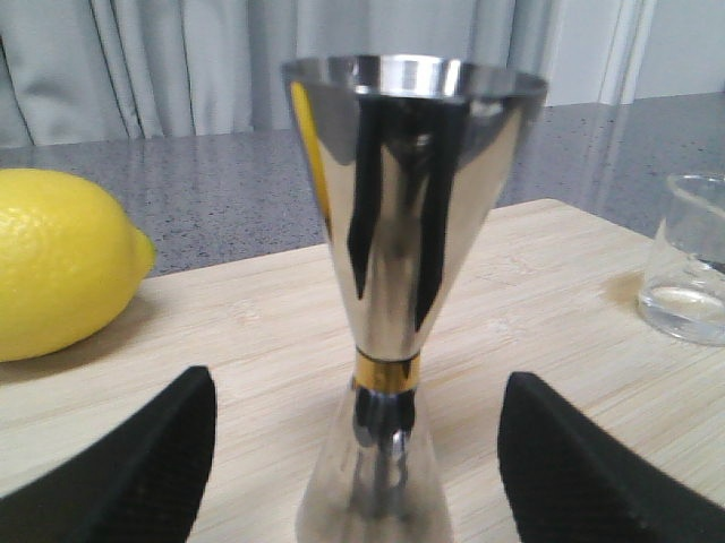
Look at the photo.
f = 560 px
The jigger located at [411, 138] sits 6.0 cm from the gripper's fingertips.
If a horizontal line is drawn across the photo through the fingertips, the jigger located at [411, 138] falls above it.
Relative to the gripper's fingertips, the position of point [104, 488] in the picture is lower.
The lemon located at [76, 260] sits 11.8 cm from the gripper's fingertips.
